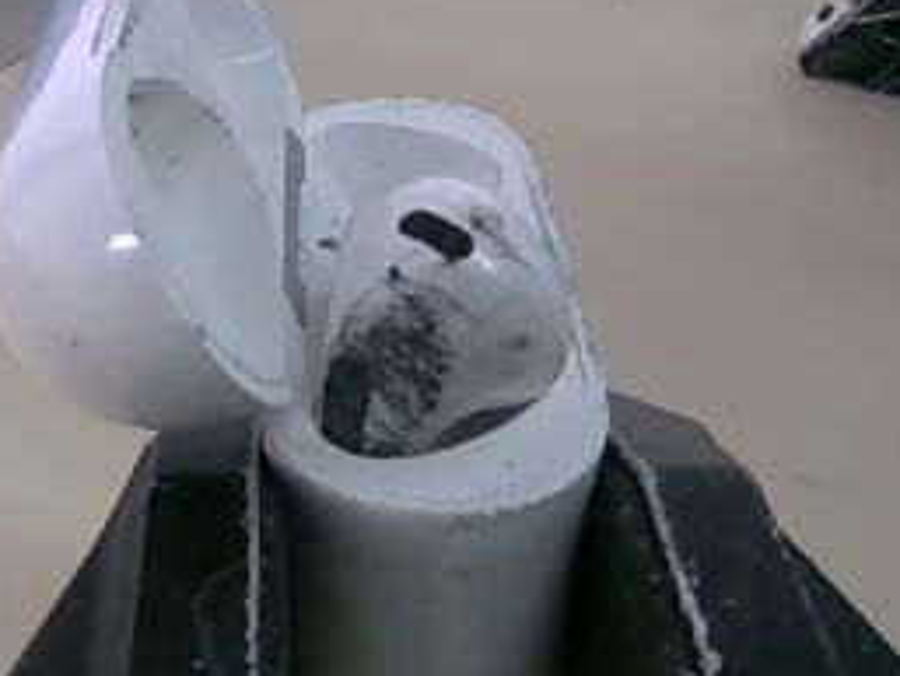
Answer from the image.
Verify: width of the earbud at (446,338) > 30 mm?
No
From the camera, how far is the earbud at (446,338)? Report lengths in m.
About 0.07 m
